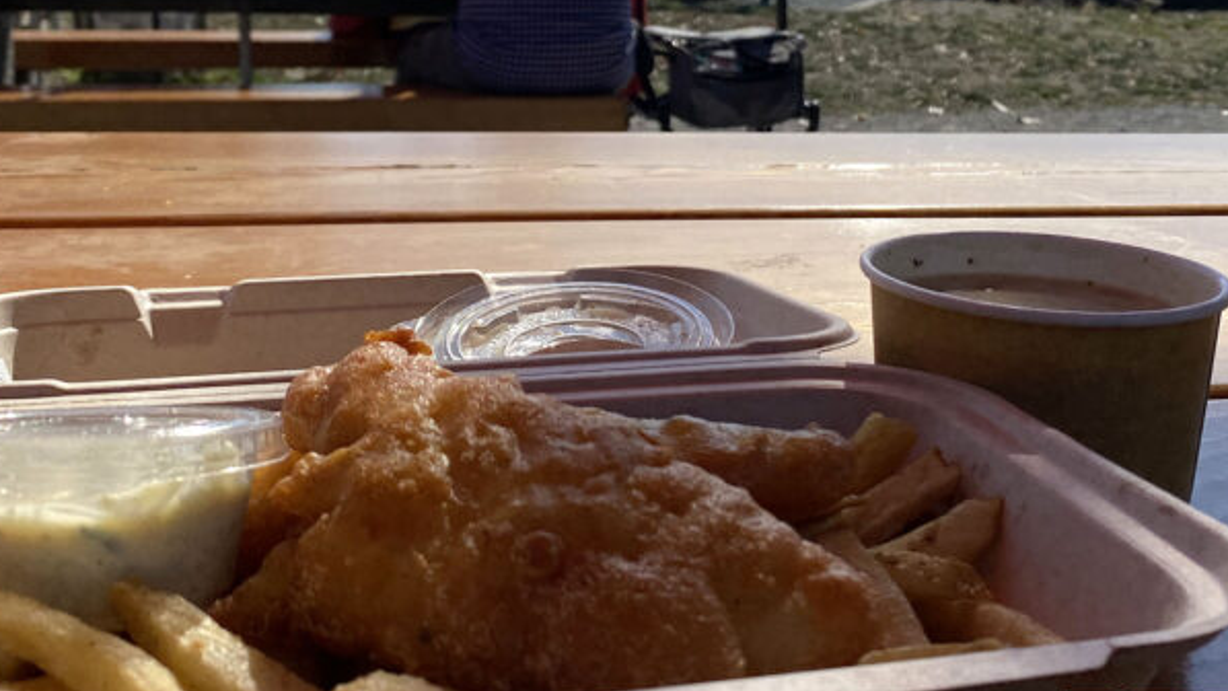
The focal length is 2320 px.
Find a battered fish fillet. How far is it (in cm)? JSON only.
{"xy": [531, 541], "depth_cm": 37.3}
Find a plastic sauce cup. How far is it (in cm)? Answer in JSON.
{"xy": [95, 498], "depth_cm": 38.3}
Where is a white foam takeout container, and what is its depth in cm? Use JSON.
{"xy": [272, 332], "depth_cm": 57.3}
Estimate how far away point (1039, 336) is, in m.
0.46
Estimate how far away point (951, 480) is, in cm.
43.3
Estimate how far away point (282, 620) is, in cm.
38.7
